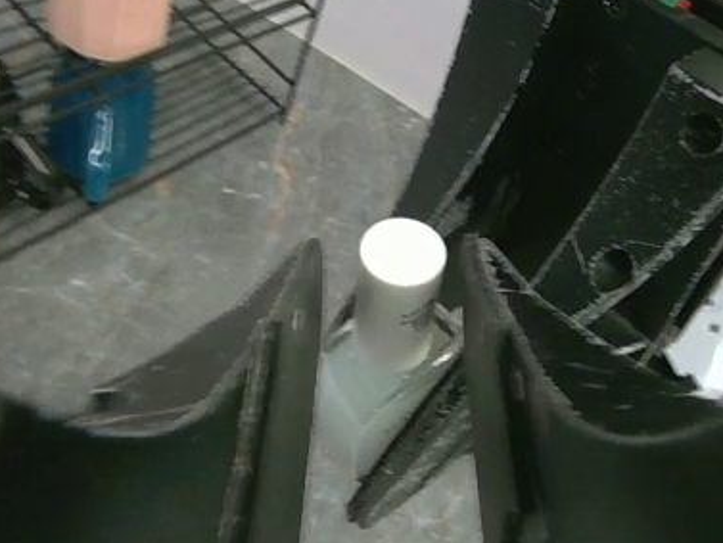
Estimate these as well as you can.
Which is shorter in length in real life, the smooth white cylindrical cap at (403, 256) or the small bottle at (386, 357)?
The smooth white cylindrical cap.

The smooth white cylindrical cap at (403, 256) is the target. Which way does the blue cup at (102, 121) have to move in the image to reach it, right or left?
Right.

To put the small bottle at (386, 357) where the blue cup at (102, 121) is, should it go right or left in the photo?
Left.

